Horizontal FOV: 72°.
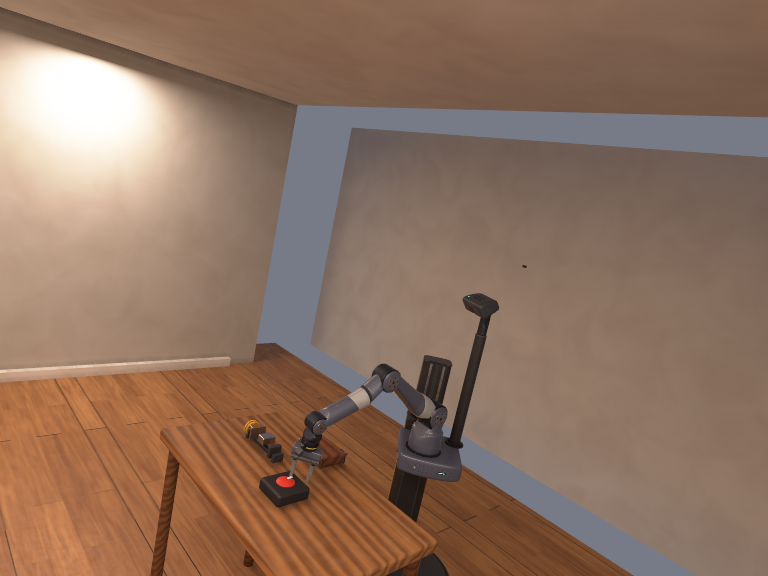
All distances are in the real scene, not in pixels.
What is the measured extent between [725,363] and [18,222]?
5.03 meters

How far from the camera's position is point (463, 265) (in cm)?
491.8

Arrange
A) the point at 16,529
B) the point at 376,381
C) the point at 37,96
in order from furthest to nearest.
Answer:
the point at 37,96
the point at 16,529
the point at 376,381

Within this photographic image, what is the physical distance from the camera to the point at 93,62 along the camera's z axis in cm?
393.7

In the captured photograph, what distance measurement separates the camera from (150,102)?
14.002 ft

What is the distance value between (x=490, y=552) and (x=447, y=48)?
2866 millimetres

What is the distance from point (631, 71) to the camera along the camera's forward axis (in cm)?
215.5

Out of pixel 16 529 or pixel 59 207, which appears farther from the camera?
pixel 59 207

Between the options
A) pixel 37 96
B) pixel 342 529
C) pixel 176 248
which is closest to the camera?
pixel 342 529

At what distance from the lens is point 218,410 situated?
4.33 meters

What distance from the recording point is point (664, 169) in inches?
144.58

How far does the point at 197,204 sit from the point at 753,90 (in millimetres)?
4131

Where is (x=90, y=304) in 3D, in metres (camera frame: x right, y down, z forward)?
(-2.446, 0.137, 4.366)

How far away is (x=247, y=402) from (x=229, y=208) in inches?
71.39

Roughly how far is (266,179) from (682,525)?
174.35 inches

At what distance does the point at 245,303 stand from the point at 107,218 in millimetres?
1539

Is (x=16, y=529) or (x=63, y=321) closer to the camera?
(x=16, y=529)

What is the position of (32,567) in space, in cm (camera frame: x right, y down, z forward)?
(-161.6, 128.5, 240.9)

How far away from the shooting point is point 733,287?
334.8cm

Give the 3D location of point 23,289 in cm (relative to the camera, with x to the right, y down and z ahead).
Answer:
(-276.6, 1.2, 402.0)

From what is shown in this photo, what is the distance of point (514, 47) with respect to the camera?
216.5 centimetres

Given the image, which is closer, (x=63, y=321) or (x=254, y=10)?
(x=254, y=10)

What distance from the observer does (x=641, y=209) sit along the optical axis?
148.61 inches
